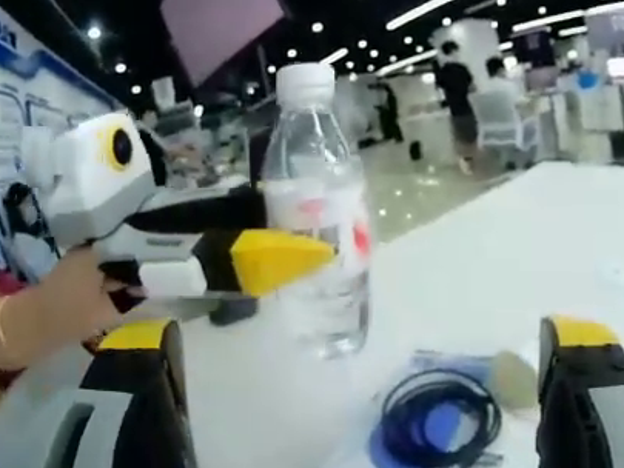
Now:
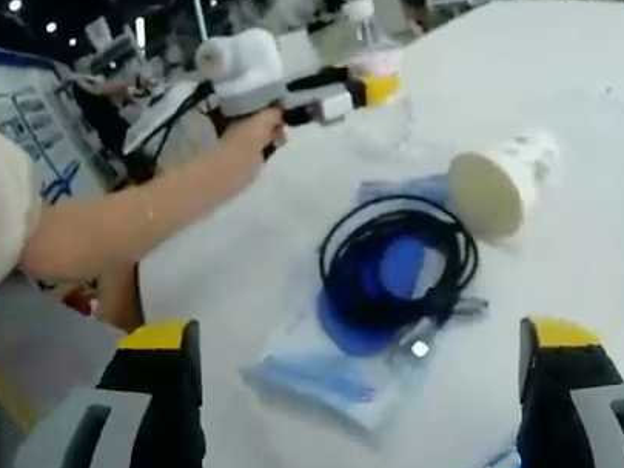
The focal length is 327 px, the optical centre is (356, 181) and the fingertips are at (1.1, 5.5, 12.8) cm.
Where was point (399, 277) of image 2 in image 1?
[440, 433]
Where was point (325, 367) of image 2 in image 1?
out of view
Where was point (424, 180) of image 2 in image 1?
[467, 359]
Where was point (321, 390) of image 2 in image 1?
out of view
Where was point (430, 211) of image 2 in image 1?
[469, 385]
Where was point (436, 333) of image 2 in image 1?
out of view
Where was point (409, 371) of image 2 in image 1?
out of view
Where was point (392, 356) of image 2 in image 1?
out of view
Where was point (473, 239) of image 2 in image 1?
[499, 409]
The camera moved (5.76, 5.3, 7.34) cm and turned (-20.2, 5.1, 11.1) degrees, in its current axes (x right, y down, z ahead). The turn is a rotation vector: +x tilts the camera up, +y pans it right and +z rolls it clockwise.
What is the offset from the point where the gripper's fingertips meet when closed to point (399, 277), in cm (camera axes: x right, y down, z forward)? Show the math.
In image 1: (440, 433)
Lens distortion: too large to triangulate
Estimated depth: about 23.1 cm
Right of the camera: about 3.1 cm
Down from the camera: about 7.1 cm
From the fingertips = (right, down, depth) - fingertips = (3.1, 7.1, 23.1) - (1.1, 5.5, 12.8) = (2.0, 1.6, 10.3) cm
Between the fingers? no
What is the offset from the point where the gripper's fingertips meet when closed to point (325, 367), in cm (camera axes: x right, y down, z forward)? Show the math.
In image 1: out of view, so can't triangulate
Estimated depth: about 19.0 cm
Right of the camera: about -2.0 cm
Down from the camera: about 12.2 cm
From the fingertips = (right, down, depth) - fingertips = (-2.0, 12.2, 19.0) - (1.1, 5.5, 12.8) = (-3.1, 6.7, 6.2) cm
Between the fingers? no
